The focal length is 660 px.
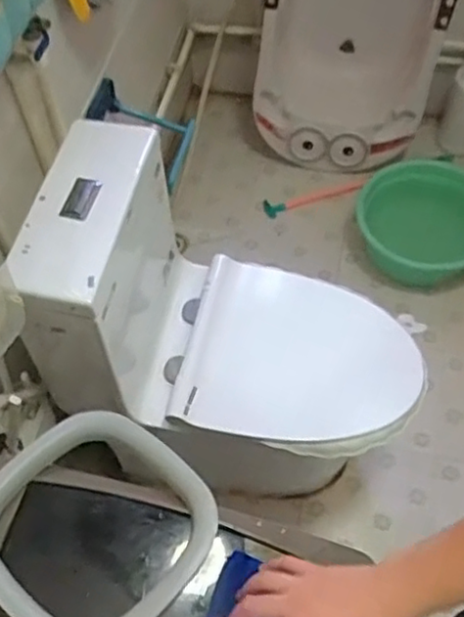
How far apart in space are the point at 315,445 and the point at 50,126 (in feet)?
2.50

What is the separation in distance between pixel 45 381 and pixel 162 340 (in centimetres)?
25.2

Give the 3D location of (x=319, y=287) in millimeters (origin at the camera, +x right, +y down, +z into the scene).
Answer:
(175, -41, 1338)

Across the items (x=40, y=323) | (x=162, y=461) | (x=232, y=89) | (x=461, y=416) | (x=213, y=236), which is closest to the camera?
(x=162, y=461)

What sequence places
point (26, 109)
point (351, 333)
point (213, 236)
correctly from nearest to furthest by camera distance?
point (26, 109), point (351, 333), point (213, 236)

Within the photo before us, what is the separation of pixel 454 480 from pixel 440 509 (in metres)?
0.08

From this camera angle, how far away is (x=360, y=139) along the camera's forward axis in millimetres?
2044

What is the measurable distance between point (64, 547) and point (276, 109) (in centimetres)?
162.9

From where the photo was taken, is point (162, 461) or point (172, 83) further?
point (172, 83)

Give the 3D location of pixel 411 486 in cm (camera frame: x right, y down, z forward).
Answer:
(42.0, 41.8, 155.8)

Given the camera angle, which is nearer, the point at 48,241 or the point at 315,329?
the point at 48,241

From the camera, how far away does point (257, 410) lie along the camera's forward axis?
1215 millimetres

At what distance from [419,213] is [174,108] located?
3.141 feet

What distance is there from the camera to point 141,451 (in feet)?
2.39

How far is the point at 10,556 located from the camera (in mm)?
649

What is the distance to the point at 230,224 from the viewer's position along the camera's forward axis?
2.00 meters

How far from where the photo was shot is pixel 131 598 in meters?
0.64

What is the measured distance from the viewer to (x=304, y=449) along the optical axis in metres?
1.20

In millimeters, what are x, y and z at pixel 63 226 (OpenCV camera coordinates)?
(-259, -126, 1009)

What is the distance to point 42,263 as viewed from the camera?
3.288ft

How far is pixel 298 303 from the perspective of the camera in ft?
4.34

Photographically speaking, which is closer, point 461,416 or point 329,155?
point 461,416

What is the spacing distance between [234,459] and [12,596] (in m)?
0.92
